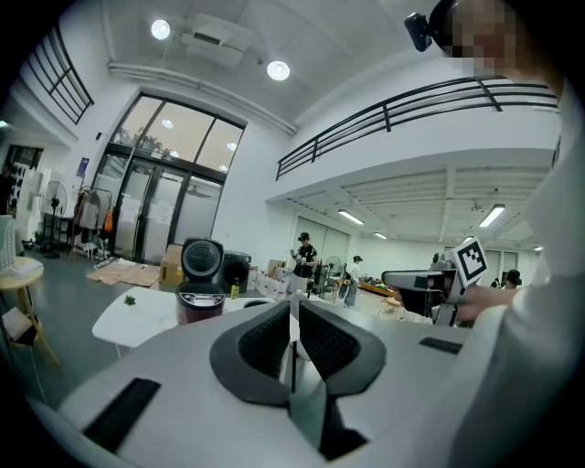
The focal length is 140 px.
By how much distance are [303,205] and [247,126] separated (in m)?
2.979

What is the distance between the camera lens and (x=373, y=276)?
5387 mm

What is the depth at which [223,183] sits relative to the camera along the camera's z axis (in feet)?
10.903

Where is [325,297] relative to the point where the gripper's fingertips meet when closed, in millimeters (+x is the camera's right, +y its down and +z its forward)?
(1061, 2043, 4065)

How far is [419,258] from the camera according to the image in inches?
166.17

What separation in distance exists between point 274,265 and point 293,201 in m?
2.072

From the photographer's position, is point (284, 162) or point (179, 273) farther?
point (284, 162)

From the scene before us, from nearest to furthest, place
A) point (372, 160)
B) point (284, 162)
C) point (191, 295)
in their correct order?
point (191, 295)
point (372, 160)
point (284, 162)

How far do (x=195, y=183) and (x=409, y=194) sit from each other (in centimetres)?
474.5

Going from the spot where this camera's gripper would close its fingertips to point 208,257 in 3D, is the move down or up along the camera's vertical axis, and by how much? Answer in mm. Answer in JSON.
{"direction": "down", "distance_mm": 103}

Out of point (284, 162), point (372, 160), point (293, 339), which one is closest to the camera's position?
point (293, 339)

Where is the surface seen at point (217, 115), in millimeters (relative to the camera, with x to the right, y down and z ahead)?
(-2191, -3407, 2962)

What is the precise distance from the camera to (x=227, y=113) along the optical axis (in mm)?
2935

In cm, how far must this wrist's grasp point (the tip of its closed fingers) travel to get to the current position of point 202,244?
86.7

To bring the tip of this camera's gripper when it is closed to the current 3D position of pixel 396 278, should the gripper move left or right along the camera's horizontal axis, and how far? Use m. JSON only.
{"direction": "right", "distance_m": 0.165}

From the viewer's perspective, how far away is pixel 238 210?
3.385 metres

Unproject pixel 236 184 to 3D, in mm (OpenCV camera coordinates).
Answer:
(-1470, -1275, 3325)

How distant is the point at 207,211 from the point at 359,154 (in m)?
3.496

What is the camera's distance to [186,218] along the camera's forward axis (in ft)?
9.499

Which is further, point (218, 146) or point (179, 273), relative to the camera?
point (218, 146)

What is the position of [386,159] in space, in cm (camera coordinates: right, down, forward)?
(106.8, -84.6, 129.3)

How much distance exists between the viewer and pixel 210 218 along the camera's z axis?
322.7cm

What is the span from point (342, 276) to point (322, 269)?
1847mm

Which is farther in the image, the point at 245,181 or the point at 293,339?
the point at 245,181

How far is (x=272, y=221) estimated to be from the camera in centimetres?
394.6

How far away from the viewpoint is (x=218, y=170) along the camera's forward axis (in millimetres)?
3188

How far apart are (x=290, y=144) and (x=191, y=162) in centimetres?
286.4
